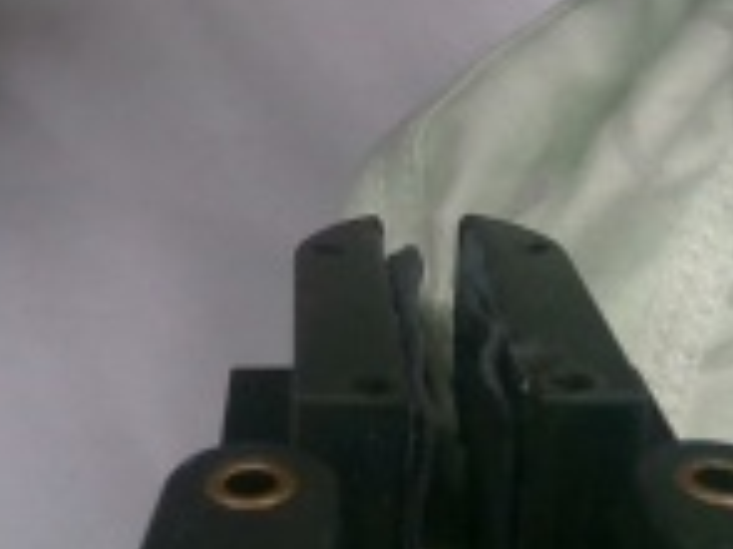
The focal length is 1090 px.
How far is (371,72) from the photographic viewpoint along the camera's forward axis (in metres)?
0.188

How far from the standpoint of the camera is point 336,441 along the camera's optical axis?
7.3 centimetres

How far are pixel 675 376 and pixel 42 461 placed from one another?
0.077 m

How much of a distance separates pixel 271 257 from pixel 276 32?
52 mm

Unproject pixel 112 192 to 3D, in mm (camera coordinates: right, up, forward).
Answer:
(-39, 13, 165)

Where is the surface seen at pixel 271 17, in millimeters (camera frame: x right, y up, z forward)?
(-17, 47, 195)

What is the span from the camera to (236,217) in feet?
0.539

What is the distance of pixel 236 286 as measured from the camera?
0.156m

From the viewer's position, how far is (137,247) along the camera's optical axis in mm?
158

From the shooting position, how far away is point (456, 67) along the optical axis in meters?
0.192

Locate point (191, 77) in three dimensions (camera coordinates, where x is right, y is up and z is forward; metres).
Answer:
(-0.030, 0.033, 0.182)

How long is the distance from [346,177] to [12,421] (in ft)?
0.211

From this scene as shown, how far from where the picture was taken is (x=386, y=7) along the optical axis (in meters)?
0.200

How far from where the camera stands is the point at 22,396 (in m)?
0.141

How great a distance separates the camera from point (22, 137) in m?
0.169
